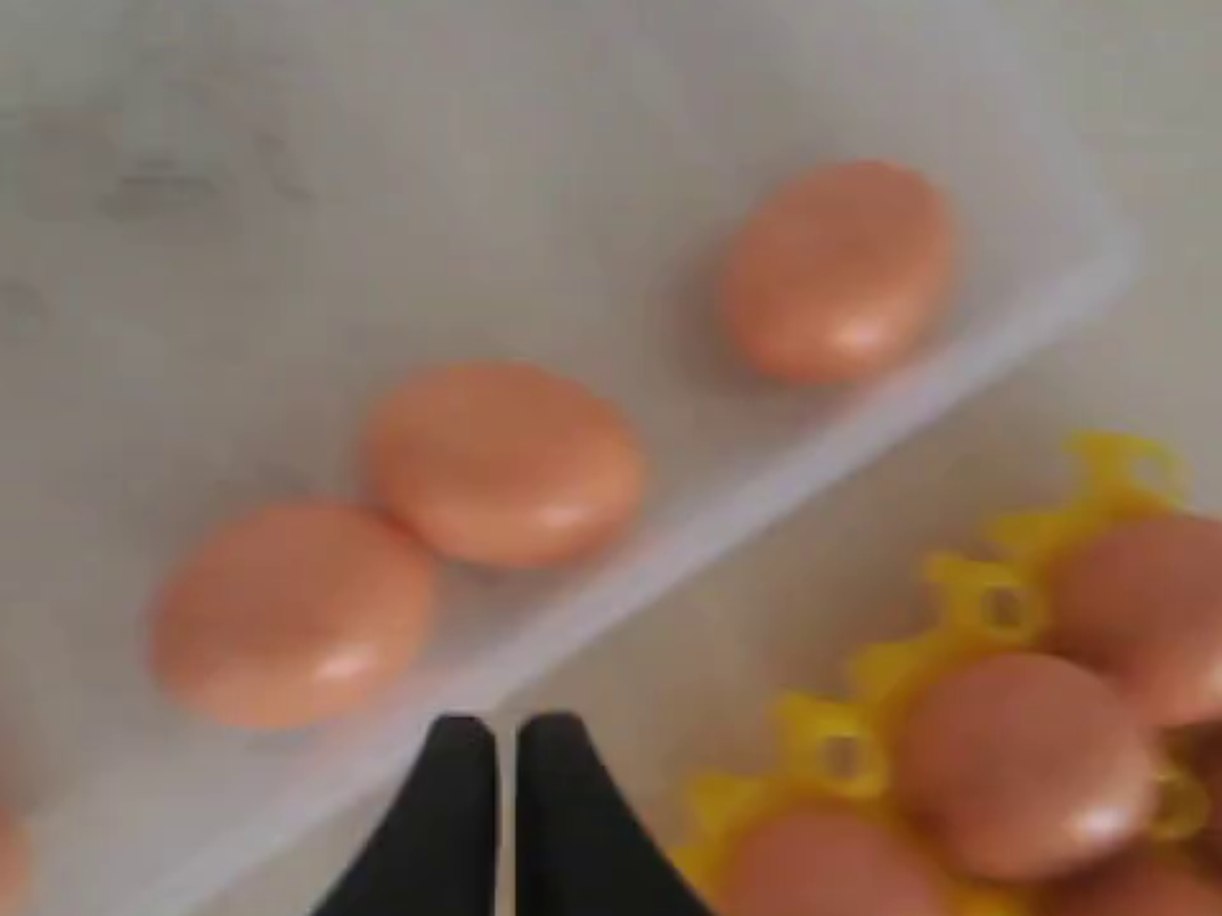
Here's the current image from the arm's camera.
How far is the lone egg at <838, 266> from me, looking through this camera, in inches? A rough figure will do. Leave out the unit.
10

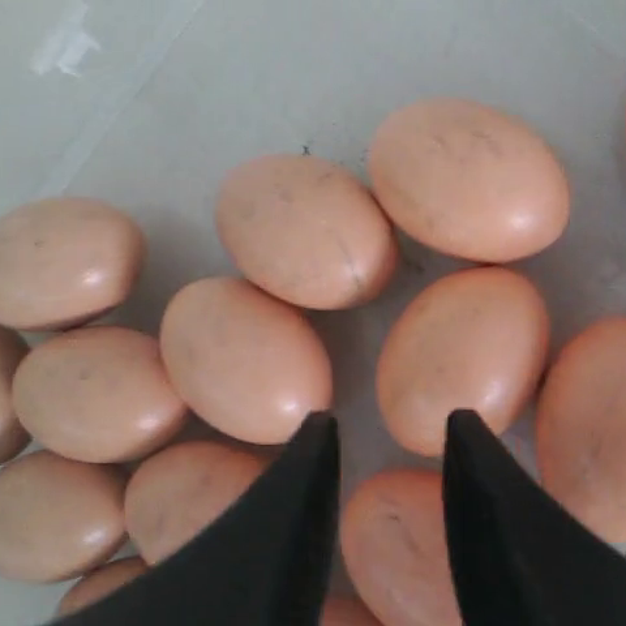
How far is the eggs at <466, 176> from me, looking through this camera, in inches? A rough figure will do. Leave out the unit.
6

